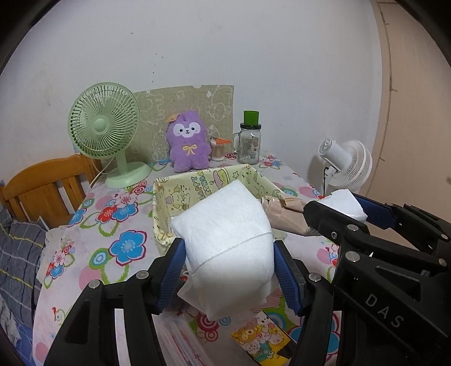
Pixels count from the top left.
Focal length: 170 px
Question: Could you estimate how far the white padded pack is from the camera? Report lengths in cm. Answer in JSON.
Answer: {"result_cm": 10.3}

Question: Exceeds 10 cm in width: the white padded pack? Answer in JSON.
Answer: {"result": false}

